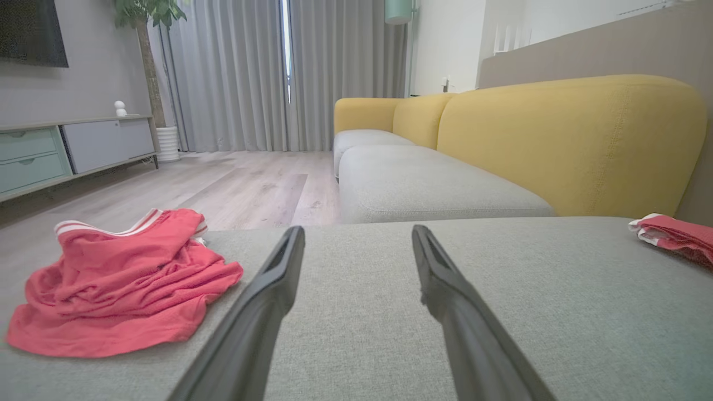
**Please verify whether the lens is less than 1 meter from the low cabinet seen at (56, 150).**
No.

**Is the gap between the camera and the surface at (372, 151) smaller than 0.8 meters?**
No.

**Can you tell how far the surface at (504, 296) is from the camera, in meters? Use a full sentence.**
As far as I can tell, the surface at (504, 296) is 0.28 meters from the camera.

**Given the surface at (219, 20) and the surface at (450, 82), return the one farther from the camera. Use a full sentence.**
Measured from the camera, the farther of the surface at (219, 20) and the surface at (450, 82) is the surface at (219, 20).

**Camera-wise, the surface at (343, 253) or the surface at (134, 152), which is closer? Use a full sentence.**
Between the surface at (343, 253) and the surface at (134, 152), the one more in the foreground is the surface at (343, 253).

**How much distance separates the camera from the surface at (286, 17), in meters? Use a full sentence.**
As far as I can tell, the surface at (286, 17) is 3.20 meters from the camera.

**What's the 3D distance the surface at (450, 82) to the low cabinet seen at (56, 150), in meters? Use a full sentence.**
The direct distance between the surface at (450, 82) and the low cabinet seen at (56, 150) works out to 2.77 meters.

